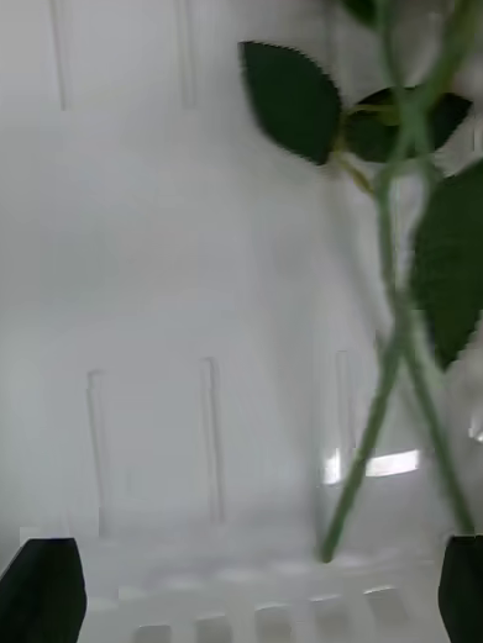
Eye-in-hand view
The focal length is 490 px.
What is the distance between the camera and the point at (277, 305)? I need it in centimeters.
Around 21.1 cm
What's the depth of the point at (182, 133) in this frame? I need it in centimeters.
Around 19.8 cm
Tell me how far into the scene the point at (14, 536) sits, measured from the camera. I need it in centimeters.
Around 21.3 cm
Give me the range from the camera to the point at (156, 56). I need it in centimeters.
Around 19.4 cm
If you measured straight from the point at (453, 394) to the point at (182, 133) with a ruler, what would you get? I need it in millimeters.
Around 167 mm
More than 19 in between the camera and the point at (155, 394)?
No
